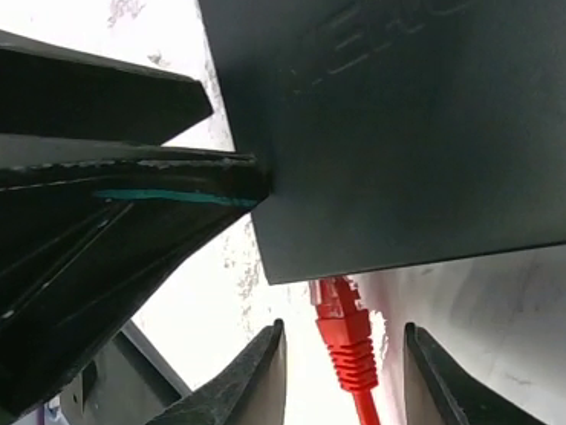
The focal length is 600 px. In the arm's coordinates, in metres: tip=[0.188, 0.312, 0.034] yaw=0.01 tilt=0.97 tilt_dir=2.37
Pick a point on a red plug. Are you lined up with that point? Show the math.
Red plug: at (340, 323)
Where the gripper would land, going straight down: (405, 317)
Error right in the picture ≈ -0.009 m
Error up in the picture ≈ 0.000 m
Picture right, in the arm's axes = (cos(yaw), sin(yaw)) = (cos(0.01), sin(0.01)) = (1.000, 0.010)
Picture up, in the arm's axes = (-sin(yaw), cos(yaw)) = (-0.010, 1.000)
Move = error right × picture right + error up × picture up = -0.009 × (1.000, 0.010) + 0.000 × (-0.010, 1.000) = (-0.009, 0.000) m
New position = tip + move = (0.188, 0.312) + (-0.009, 0.000) = (0.179, 0.312) m
Length of the move = √((-0.009)² + 0.000²) = 0.009 m
Lined up (within 0.02 m)? 0.009 < 0.02, so yes
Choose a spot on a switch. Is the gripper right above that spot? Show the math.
Switch: at (554, 87)
Where the gripper would land, going straight down: (405, 317)
Error right in the picture ≈ 0.054 m
Error up in the picture ≈ 0.059 m
Picture right, in the arm's axes = (cos(yaw), sin(yaw)) = (cos(0.01), sin(0.01)) = (1.000, 0.010)
Picture up, in the arm's axes = (-sin(yaw), cos(yaw)) = (-0.010, 1.000)
Move = error right × picture right + error up × picture up = 0.054 × (1.000, 0.010) + 0.059 × (-0.010, 1.000) = (0.053, 0.060) m
New position = tip + move = (0.188, 0.312) + (0.053, 0.060) = (0.241, 0.372) m
Length of the move = √(0.053² + 0.060²) = 0.080 m
Lined up (within 0.02 m)? 0.080 ≥ 0.02, so no
